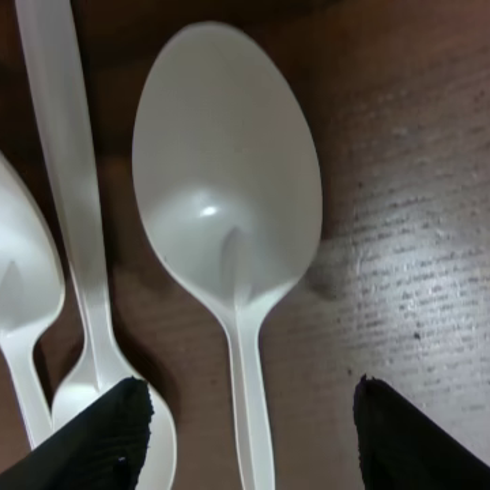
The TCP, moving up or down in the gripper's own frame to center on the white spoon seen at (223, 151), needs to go 5.0 cm up.
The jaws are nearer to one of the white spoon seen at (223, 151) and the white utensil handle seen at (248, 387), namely the white utensil handle.
